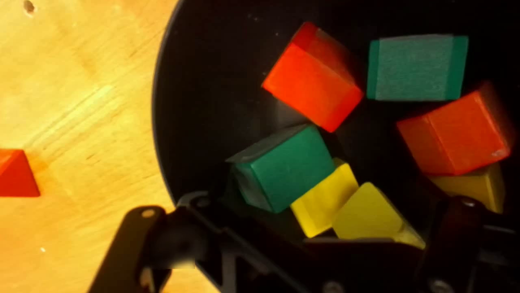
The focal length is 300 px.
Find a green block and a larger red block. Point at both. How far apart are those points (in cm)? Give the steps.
Green block: at (284, 164), depth ≈ 13.6 cm
Larger red block: at (459, 137), depth ≈ 12.1 cm
Difference across the image ≈ 7.1 cm
Depth difference = 13.6 - 12.1 = 1.5 cm
Straight-line distance = sqrt(difference across the image^2 + depth difference^2) = sqrt(7.1^2 + 1.5^2) = 7.3 cm
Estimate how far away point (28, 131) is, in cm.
24.9
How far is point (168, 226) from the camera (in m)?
0.11
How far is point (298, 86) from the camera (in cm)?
13.5
